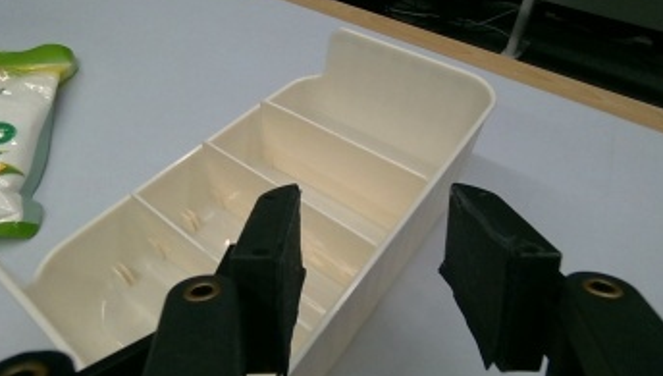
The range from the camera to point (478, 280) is 8.1 cm.
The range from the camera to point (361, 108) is 30.4 cm.
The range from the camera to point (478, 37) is 174.8 cm.
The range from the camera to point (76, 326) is 21.9 cm.
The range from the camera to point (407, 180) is 24.3 cm.
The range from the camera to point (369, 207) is 27.8 cm.
